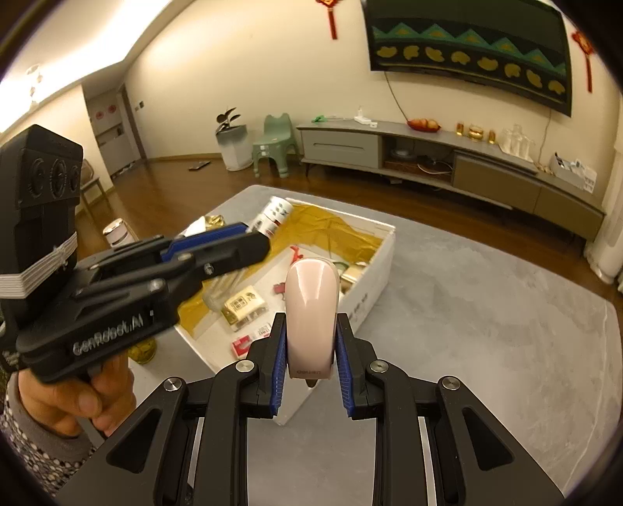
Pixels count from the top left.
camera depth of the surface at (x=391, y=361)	31.2 centimetres
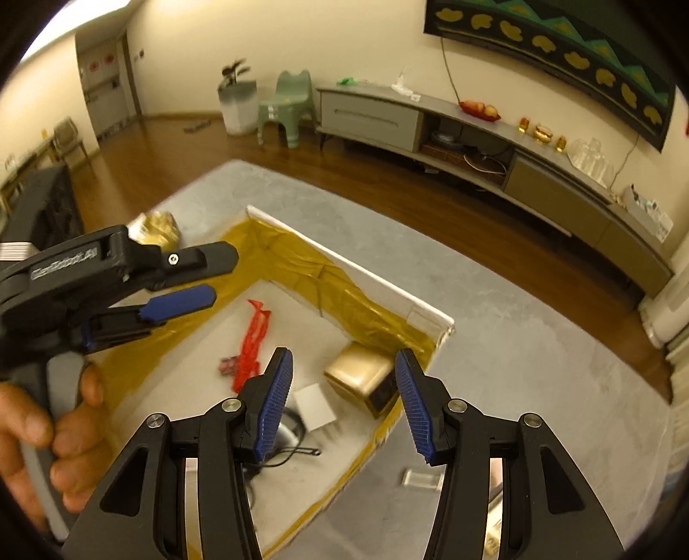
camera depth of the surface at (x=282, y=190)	47.3 centimetres
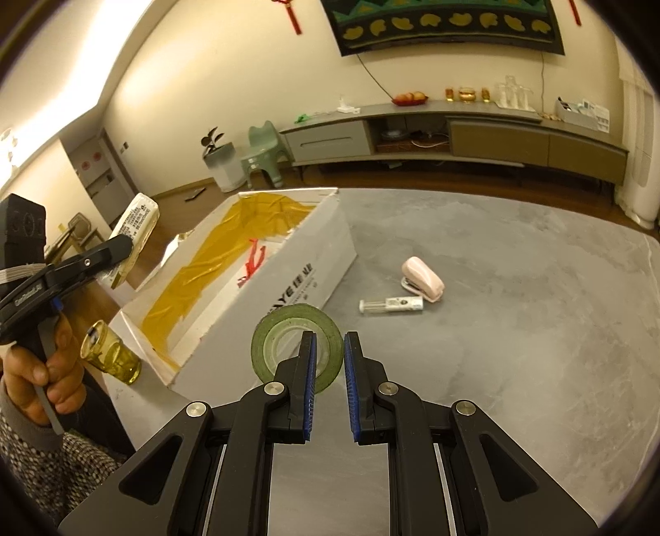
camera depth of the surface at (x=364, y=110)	139.1 centimetres
